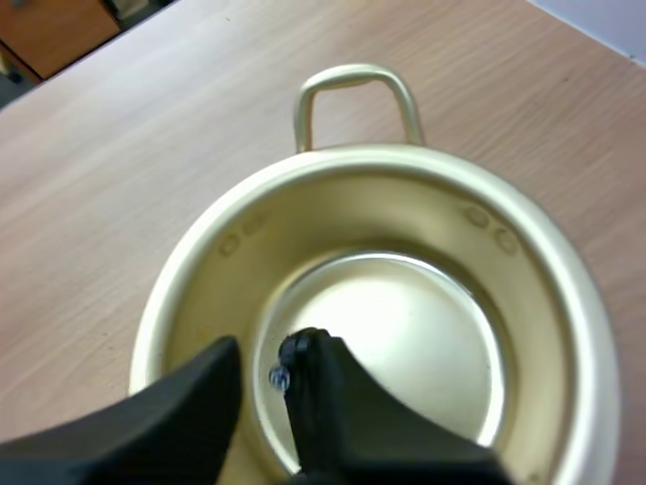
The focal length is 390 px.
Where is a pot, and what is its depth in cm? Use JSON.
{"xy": [398, 248], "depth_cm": 19.5}
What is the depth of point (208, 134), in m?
0.301
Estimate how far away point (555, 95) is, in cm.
23.4
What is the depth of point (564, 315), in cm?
11.6
